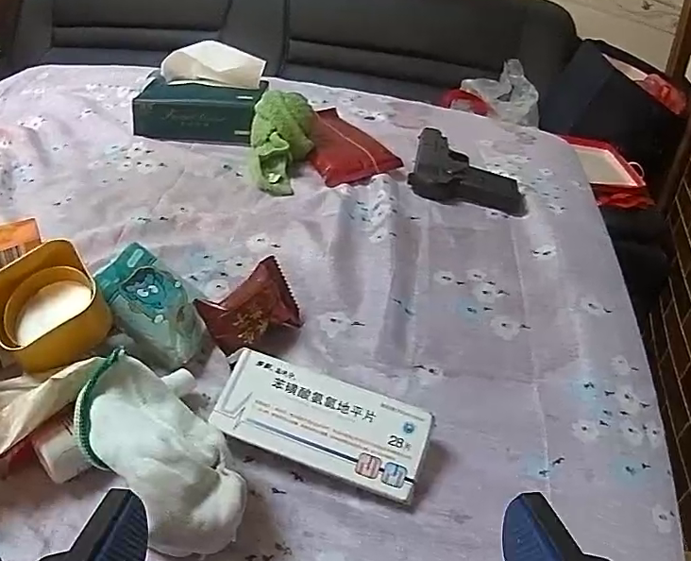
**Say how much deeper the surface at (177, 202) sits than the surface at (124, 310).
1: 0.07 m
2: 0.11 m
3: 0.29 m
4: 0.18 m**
4

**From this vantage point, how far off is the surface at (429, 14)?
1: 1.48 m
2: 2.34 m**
1

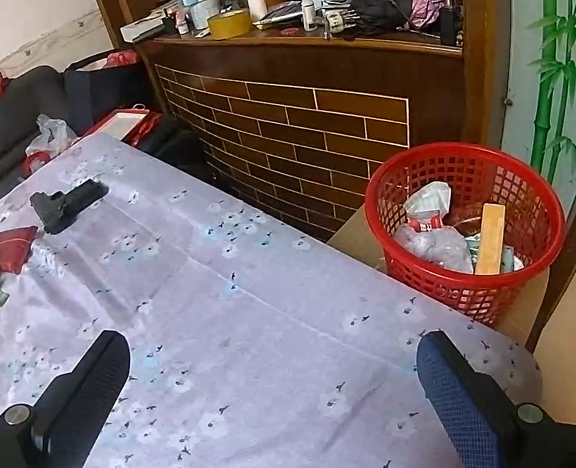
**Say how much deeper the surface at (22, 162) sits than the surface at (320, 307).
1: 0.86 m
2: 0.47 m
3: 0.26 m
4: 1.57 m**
1

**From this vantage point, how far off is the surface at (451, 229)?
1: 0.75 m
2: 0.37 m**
2

